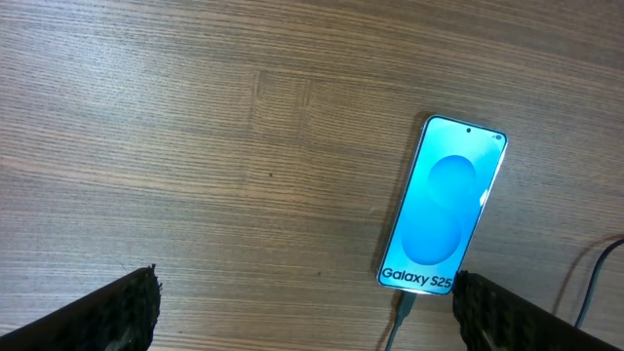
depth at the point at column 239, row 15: 0.214 m
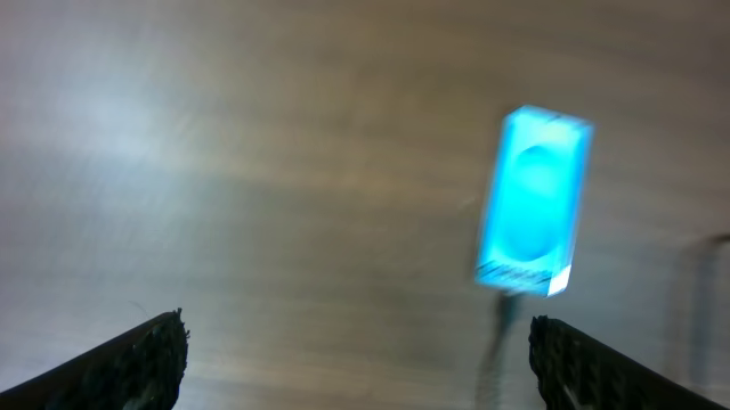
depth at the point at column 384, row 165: 0.293 m
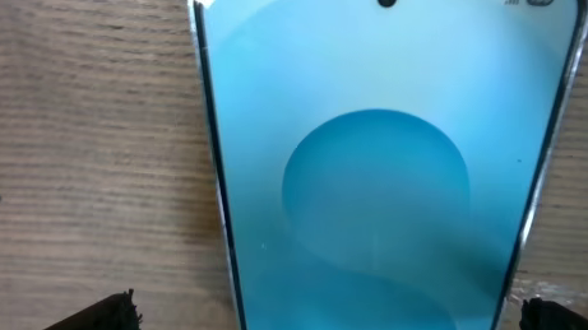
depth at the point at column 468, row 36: 0.073 m
